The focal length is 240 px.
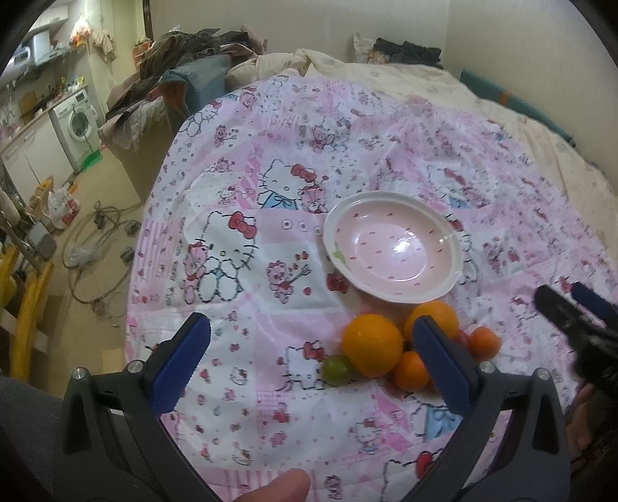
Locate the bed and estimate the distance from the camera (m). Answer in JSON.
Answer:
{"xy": [270, 406], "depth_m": 0.182}

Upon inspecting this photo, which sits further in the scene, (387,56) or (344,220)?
(387,56)

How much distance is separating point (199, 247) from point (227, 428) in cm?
21.4

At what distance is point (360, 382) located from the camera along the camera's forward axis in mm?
207

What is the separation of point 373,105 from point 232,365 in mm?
772

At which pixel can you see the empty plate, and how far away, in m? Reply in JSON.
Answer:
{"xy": [394, 251], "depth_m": 0.321}

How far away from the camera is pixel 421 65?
104.7cm

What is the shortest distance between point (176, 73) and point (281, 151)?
28.0 cm

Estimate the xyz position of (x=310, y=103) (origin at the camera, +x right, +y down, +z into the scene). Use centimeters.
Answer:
(0.1, -37.8, 54.1)

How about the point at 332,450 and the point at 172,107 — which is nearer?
the point at 332,450

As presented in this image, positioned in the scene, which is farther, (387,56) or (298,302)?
(387,56)

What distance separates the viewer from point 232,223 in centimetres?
30.4

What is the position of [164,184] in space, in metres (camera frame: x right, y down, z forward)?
(-0.248, -0.107, 0.341)

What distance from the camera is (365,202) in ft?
1.18

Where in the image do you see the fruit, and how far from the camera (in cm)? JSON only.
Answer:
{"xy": [409, 372], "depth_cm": 19.1}

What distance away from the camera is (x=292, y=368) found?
0.694ft

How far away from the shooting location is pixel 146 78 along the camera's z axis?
530 millimetres

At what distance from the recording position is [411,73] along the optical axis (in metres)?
0.96

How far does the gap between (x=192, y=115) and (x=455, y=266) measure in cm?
52.8

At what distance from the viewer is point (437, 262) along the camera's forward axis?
0.991ft
